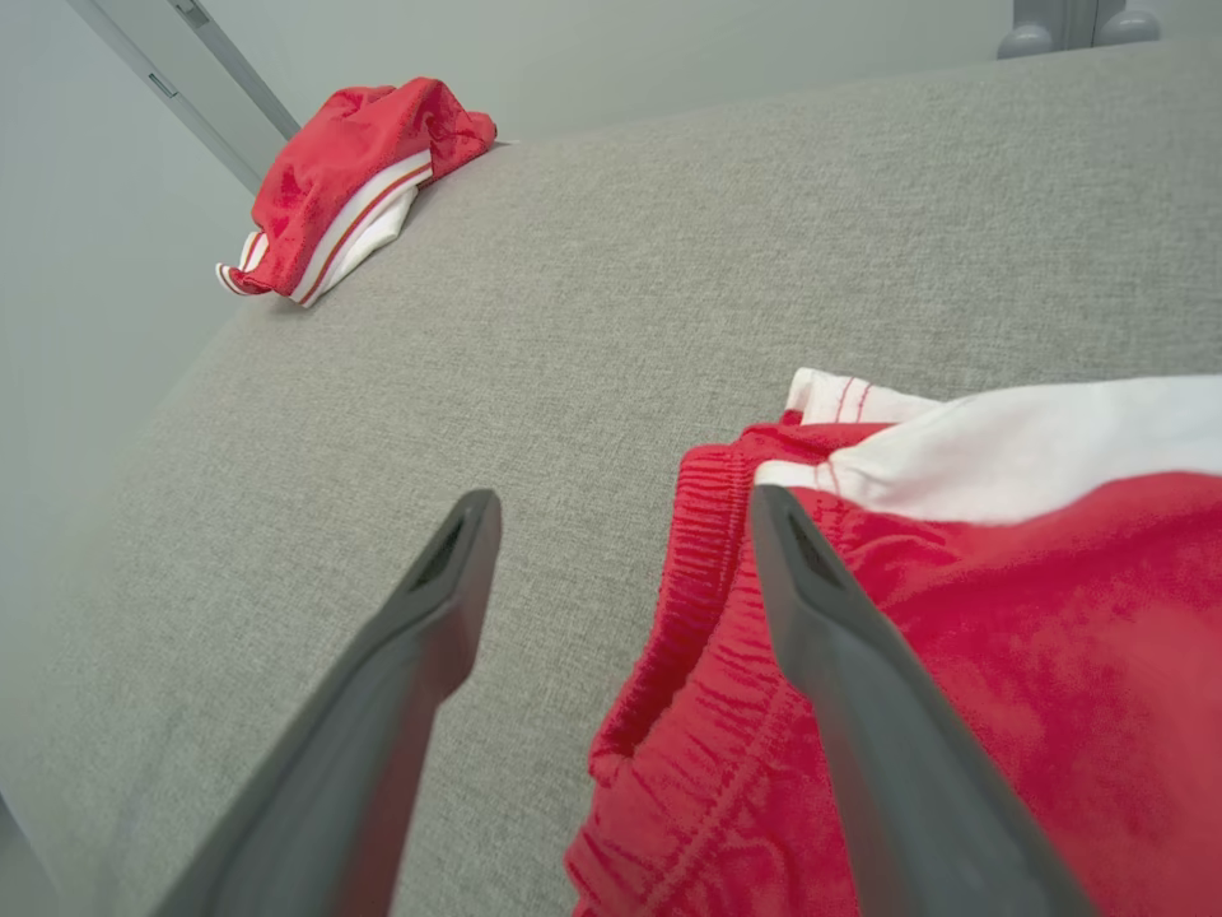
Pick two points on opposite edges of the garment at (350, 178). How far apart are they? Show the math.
Real size ≈ 20.9 cm
Edge pixels: (233, 291), (446, 87)
Apparent size = √((446 - 233)² + (291 - 87)²) = 295 px
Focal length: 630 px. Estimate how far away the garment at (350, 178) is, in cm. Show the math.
Depth = focal length × real size / apparent size = 630 × 20.9 / 295 = 44.6 cm
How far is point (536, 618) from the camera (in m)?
0.197
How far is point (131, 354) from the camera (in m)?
0.867
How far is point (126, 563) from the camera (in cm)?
33.9
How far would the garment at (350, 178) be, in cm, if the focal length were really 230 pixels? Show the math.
Depth = focal length × real size / apparent size = 230 × 20.9 / 295 = 16.3 cm
